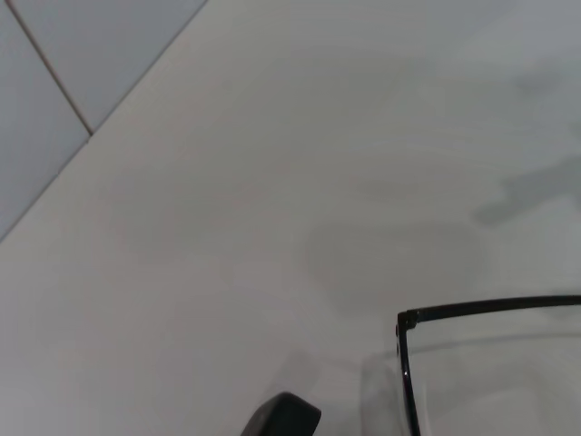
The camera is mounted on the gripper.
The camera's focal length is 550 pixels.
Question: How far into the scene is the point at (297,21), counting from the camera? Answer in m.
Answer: 0.461 m

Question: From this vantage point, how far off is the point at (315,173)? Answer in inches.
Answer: 14.1 in

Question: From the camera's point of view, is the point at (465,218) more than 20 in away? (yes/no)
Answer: no

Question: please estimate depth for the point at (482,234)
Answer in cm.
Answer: 31.0 cm

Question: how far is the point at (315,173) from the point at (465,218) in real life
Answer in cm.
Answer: 9.7 cm

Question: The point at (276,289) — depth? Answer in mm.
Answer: 312 mm

